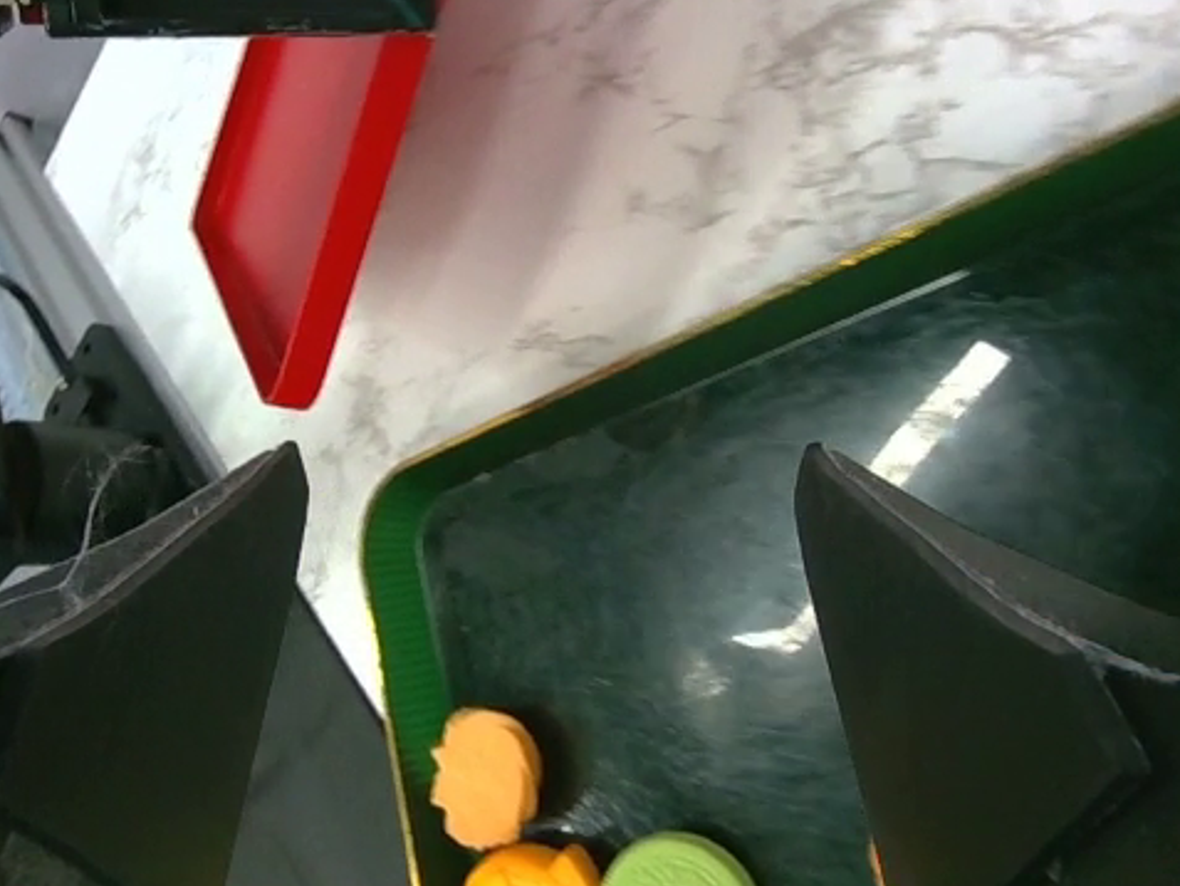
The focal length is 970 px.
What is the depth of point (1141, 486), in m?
0.223
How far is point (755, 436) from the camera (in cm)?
28.2
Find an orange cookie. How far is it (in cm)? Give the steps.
Position in the image: (491, 761)
Edges: (483, 848), (490, 712)
Apparent size = sqrt((490 - 483)**2 + (848 - 712)**2) = 136 px
True size ~ 4.0 cm
Depth = focal length * true size / apparent size = 970 * 4.0 / 136 = 28.5 cm
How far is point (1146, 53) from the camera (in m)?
0.239
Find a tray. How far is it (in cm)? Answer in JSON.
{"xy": [1062, 357], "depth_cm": 23.7}
